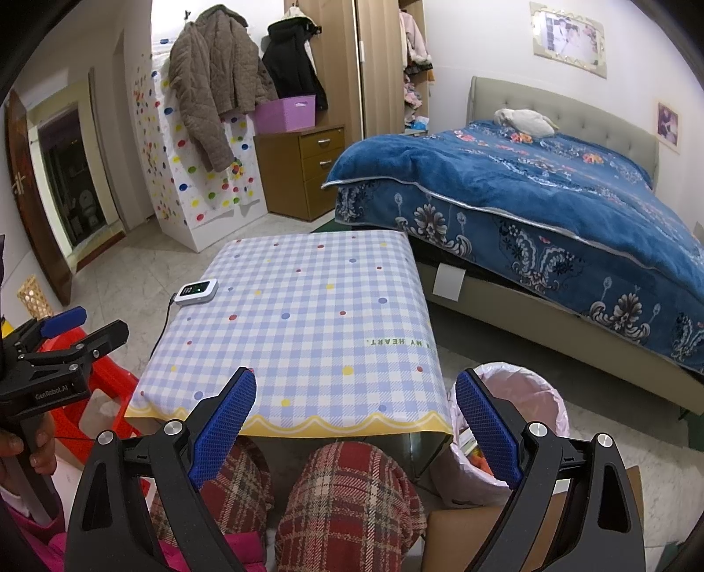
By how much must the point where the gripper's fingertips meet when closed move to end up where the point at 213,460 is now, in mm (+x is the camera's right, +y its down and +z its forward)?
(-47, 16, -61)

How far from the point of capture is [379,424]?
29.2cm

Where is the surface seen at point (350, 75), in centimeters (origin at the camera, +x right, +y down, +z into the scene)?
(-2.8, -138.0, 125.1)

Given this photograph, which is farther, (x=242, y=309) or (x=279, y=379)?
(x=242, y=309)

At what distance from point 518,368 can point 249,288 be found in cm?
57.6

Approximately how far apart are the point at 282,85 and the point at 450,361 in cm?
186.3

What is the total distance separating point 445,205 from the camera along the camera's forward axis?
0.614 metres

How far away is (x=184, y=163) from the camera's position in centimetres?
119.0

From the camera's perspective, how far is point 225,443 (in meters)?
0.079

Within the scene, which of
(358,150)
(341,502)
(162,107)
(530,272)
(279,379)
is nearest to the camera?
(341,502)

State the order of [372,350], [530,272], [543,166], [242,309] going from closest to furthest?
[372,350], [242,309], [530,272], [543,166]

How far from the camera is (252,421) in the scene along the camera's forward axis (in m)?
0.298

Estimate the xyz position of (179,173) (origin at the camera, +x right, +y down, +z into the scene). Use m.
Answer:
(-1.013, -0.726, 1.197)

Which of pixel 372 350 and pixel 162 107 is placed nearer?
pixel 372 350

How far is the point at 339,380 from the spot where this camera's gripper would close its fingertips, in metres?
0.222

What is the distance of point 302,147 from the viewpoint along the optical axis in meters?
1.364

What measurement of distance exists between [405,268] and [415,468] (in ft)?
1.602

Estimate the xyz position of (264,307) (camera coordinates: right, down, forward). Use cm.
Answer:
(-15.8, 1.5, 45.5)

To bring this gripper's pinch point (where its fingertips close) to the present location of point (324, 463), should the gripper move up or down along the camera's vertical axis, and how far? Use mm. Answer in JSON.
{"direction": "down", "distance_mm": 151}

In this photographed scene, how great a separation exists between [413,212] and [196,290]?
22.15 inches

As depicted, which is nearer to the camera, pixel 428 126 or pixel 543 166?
pixel 543 166

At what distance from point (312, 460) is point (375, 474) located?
3.12 inches

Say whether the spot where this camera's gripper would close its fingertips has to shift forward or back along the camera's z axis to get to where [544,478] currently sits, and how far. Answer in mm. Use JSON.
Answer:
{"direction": "back", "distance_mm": 82}

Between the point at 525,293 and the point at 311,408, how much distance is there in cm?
63.7

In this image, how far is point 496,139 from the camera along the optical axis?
1.341 meters

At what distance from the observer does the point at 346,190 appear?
2.535ft

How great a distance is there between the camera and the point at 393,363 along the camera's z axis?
0.357 meters
